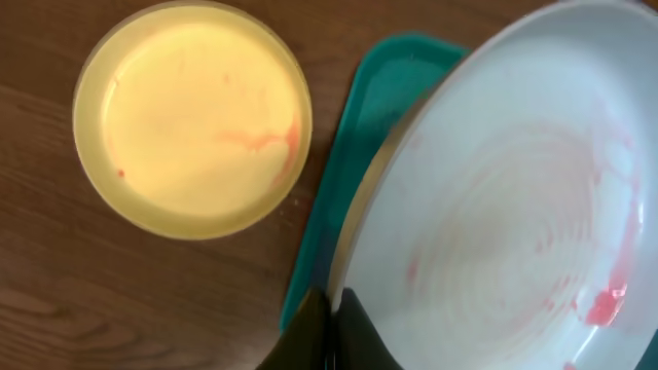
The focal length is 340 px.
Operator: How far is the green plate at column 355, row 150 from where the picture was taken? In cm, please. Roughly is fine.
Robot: I'd estimate 29 centimeters.
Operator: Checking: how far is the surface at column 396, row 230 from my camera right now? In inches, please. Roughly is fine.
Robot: The camera is 4 inches from the surface at column 396, row 230.
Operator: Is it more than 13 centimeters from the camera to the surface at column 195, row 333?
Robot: yes
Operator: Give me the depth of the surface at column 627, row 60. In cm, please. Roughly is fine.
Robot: I'd estimate 11 centimeters.
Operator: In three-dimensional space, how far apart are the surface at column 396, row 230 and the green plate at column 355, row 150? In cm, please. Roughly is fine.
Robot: Just about 19 centimeters.
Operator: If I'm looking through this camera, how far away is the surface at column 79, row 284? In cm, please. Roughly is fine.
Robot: 28 centimeters, roughly.
